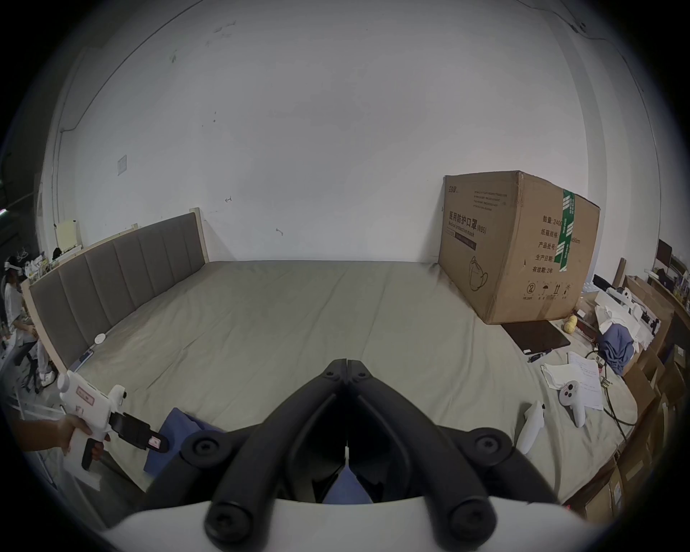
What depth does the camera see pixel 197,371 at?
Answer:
404 millimetres
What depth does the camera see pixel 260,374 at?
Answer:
425 millimetres
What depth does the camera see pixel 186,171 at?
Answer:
1013 millimetres
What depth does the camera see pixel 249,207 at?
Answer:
1101 millimetres
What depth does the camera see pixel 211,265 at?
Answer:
1182 millimetres
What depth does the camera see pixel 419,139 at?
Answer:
867 millimetres
